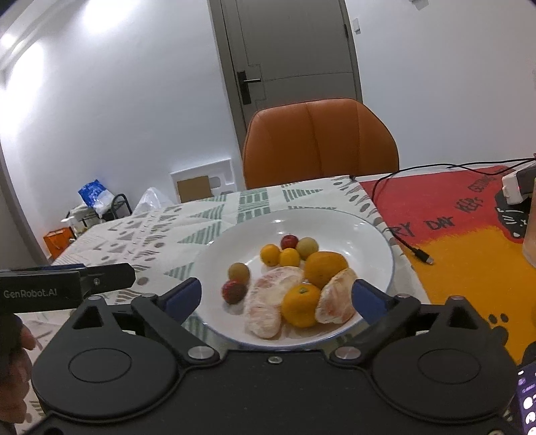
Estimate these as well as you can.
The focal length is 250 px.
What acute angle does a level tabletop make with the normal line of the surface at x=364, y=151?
Around 17 degrees.
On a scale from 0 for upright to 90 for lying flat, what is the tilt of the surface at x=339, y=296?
Around 45 degrees.
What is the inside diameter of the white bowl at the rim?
Around 19.1 cm.
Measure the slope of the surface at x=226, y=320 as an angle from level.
Around 44 degrees.
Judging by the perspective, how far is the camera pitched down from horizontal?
Around 28 degrees.
